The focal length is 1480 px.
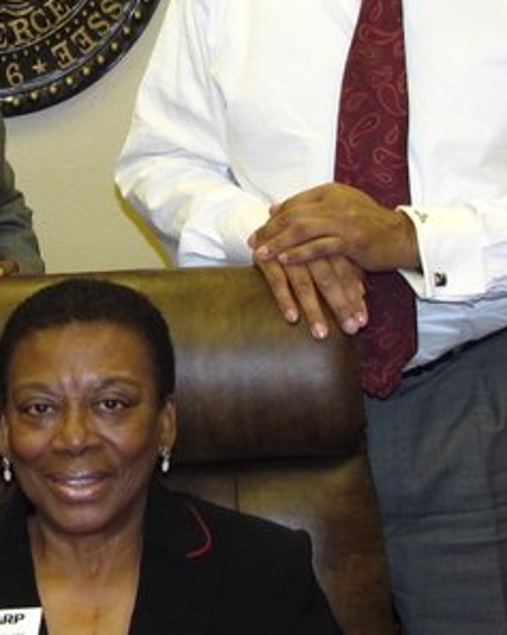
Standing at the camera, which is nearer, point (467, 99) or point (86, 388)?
point (86, 388)

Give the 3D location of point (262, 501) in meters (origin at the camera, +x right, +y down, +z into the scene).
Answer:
(0.01, 0.22, 1.75)

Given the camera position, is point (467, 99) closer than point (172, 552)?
No

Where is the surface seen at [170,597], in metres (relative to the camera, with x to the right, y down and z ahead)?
(-0.09, 0.29, 1.51)

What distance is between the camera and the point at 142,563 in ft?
5.11

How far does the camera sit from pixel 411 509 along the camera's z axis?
1903 mm

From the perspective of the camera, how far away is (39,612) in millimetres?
1502

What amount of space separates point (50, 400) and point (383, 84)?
0.65 metres

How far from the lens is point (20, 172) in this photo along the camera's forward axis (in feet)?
9.32

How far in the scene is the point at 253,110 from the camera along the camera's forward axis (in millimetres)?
1948

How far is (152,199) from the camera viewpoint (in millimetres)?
2022

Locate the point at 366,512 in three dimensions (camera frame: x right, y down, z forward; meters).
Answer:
(0.13, 0.23, 1.76)

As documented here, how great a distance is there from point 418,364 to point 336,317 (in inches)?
8.9

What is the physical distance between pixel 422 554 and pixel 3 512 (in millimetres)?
593

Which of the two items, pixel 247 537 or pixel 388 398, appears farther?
pixel 388 398

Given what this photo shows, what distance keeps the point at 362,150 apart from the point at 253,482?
1.47 ft

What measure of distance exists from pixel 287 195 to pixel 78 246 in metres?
1.01

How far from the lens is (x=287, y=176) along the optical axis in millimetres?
1946

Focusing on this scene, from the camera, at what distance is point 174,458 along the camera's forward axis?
1.72 m

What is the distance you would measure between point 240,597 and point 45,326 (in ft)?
1.13

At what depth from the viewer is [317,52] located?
76.0 inches
